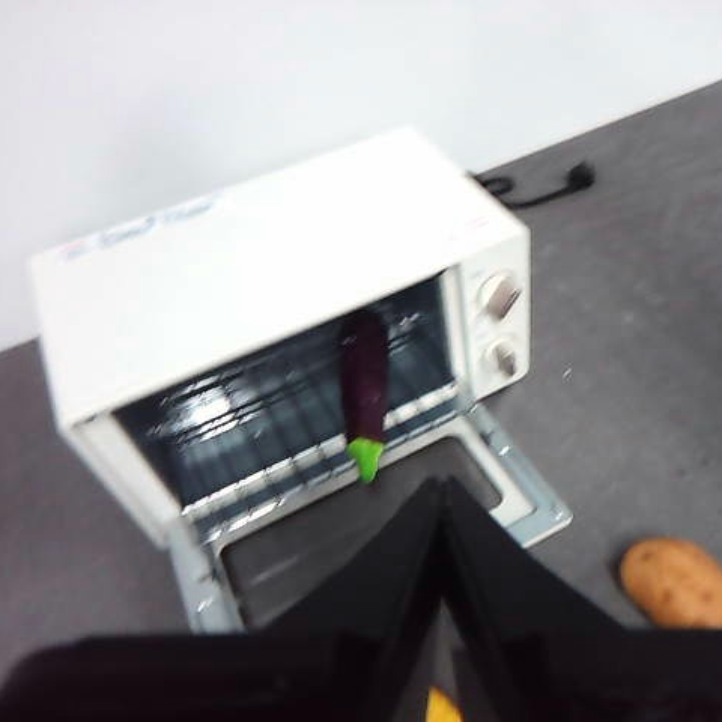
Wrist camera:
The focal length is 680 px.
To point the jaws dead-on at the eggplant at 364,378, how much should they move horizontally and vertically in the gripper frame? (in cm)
left: 6.4 centimetres and down: 14.0 centimetres

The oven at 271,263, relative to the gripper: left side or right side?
left

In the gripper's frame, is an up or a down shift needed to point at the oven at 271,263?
down

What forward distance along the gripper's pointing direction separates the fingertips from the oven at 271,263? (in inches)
approx. 16.3 inches

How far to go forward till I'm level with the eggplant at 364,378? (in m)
approx. 0.421 metres

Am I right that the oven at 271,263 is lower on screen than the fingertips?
no

